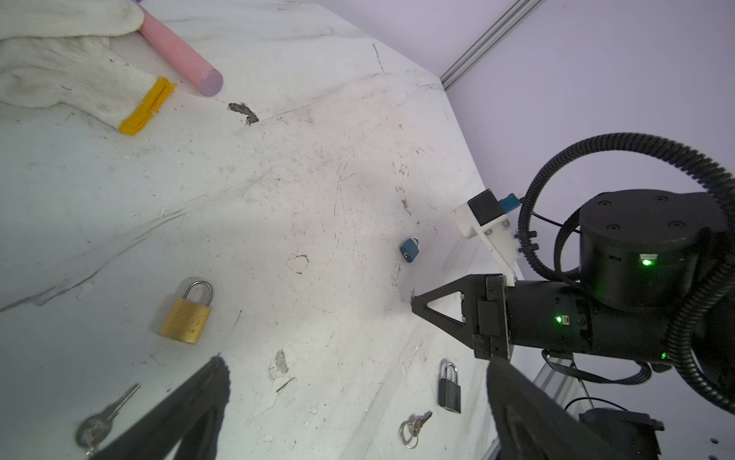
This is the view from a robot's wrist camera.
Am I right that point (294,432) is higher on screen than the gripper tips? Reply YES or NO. NO.
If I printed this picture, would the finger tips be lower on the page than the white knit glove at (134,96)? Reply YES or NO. YES.
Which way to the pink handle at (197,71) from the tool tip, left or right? Left.
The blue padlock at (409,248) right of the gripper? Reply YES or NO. YES.
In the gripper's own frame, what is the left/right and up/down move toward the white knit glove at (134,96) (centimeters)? Left: 18.8 centimeters, up: 8.2 centimeters.
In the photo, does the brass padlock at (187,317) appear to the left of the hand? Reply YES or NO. YES.
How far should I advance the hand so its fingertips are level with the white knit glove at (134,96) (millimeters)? 181 millimeters.
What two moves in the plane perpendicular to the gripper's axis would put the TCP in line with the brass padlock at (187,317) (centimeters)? Left: 12.2 centimeters, down: 4.9 centimeters.
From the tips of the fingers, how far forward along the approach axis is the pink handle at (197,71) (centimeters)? 20.7 centimeters.
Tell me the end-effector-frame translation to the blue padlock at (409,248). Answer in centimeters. Right: 7.3 centimeters, down: 10.3 centimeters, forward: 25.5 centimeters.
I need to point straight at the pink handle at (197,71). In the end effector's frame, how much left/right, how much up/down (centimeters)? Left: 14.4 centimeters, up: 10.0 centimeters.
